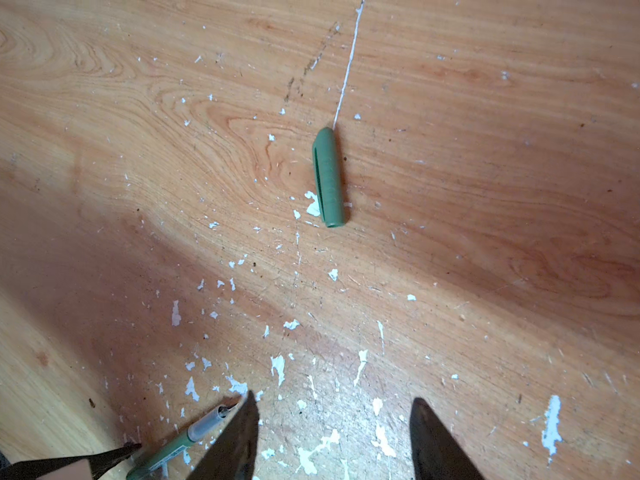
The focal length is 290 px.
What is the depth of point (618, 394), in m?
0.141
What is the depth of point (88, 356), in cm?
26.2
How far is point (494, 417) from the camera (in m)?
0.158
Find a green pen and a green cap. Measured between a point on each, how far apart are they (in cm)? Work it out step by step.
Green pen: pixel (204, 424), depth: about 21.1 cm
Green cap: pixel (325, 149), depth: about 18.1 cm
Gap in the image plane: about 20.0 cm
Depth gap = 21.1 - 18.1 = 3.0 cm
Straight-line distance = sqrt(gap in the image plane^2 + depth gap^2) = sqrt(20.0^2 + 3.0^2) = 20.2 cm
